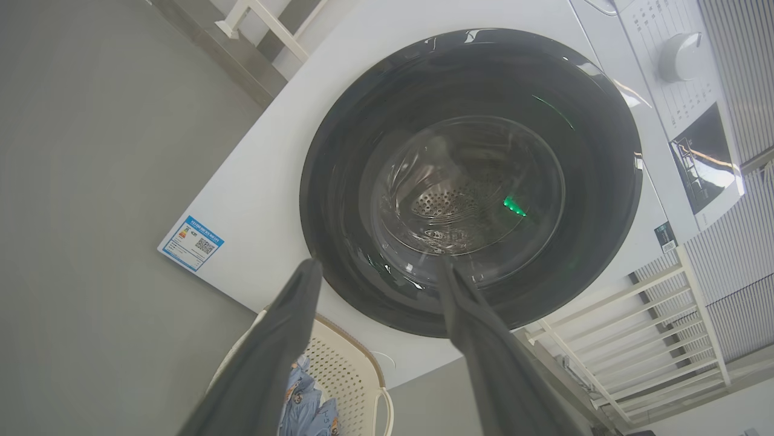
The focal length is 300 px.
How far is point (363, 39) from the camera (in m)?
0.338
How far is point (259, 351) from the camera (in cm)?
7.1
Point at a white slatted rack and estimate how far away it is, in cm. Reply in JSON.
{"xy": [634, 327], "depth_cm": 175.5}
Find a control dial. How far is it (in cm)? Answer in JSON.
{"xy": [683, 56], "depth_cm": 33.1}
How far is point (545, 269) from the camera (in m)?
0.493
